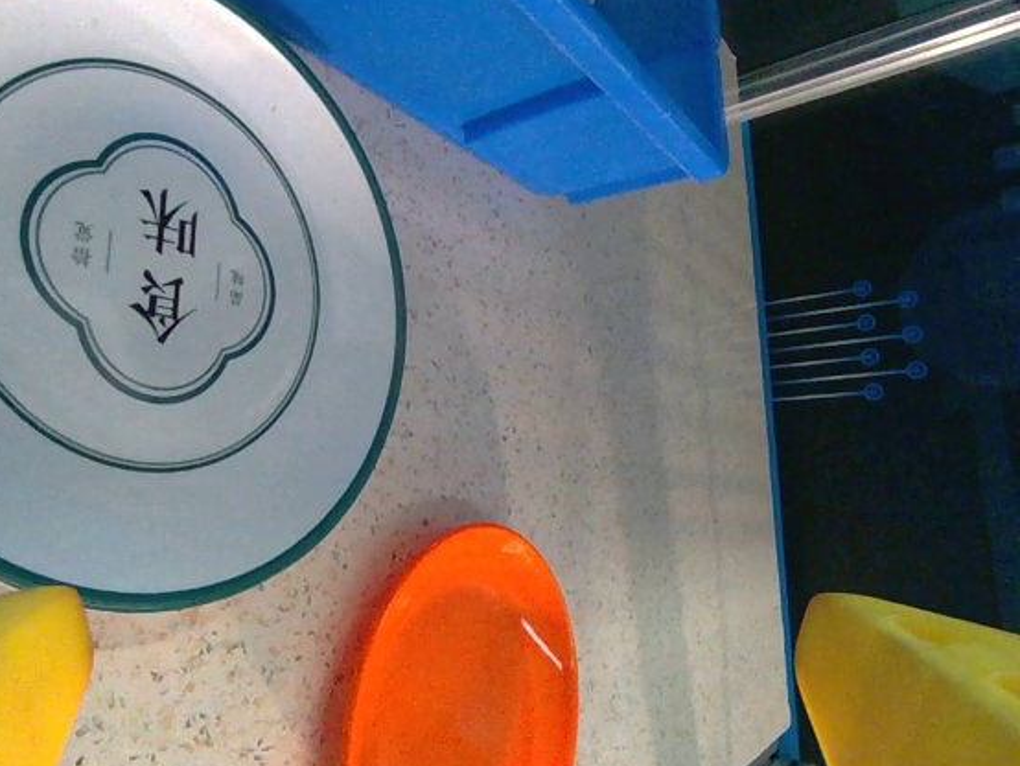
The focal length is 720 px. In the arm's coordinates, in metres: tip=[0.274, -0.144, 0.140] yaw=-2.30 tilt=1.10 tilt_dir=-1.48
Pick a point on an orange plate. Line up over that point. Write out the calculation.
Orange plate: pixel (464, 704)
Where the gripper would land: (21, 586)
Gap right in the picture ≈ 0.180 m
Gap up in the picture ≈ -0.055 m
Picture right, in the arm's axes = (cos(yaw), sin(yaw)) = (cos(-2.30), sin(-2.30)) = (-0.666, -0.746)
Picture up, in the arm's axes = (-sin(yaw), cos(yaw)) = (0.746, -0.666)
Move = gap right × picture right + gap up × picture up = 0.180 × (-0.666, -0.746) + (-0.055) × (0.746, -0.666) = (-0.161, -0.098) m
New position = tip + move = (0.274, -0.144) + (-0.161, -0.098) = (0.113, -0.242) m
Length of the move = √((-0.161)² + (-0.098)²) = 0.188 m
Lined up to begin with (within 0.02 m)? 0.188 ≥ 0.02, so no
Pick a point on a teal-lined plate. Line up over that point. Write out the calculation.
Teal-lined plate: pixel (122, 271)
Where the gripper would land: (21, 586)
Gap right in the picture ≈ 0.015 m
Gap up in the picture ≈ 0.083 m
Picture right, in the arm's axes = (cos(yaw), sin(yaw)) = (cos(-2.30), sin(-2.30)) = (-0.666, -0.746)
Picture up, in the arm's axes = (-sin(yaw), cos(yaw)) = (0.746, -0.666)
Move = gap right × picture right + gap up × picture up = 0.015 × (-0.666, -0.746) + 0.083 × (0.746, -0.666) = (0.052, -0.066) m
New position = tip + move = (0.274, -0.144) + (0.052, -0.066) = (0.326, -0.210) m
Length of the move = √(0.052² + (-0.066)²) = 0.084 m
Lined up to begin with (within 0.02 m)? 0.084 ≥ 0.02, so no
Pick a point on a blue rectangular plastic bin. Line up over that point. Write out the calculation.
Blue rectangular plastic bin: pixel (584, 100)
Where the gripper would land: (21, 586)
Gap right in the picture ≈ 0.153 m
Gap up in the picture ≈ 0.178 m
Picture right, in the arm's axes = (cos(yaw), sin(yaw)) = (cos(-2.30), sin(-2.30)) = (-0.666, -0.746)
Picture up, in the arm's axes = (-sin(yaw), cos(yaw)) = (0.746, -0.666)
Move = gap right × picture right + gap up × picture up = 0.153 × (-0.666, -0.746) + 0.178 × (0.746, -0.666) = (0.031, -0.233) m
New position = tip + move = (0.274, -0.144) + (0.031, -0.233) = (0.305, -0.377) m
Length of the move = √(0.031² + (-0.233)²) = 0.235 m
Lined up to begin with (within 0.02 m)? 0.235 ≥ 0.02, so no
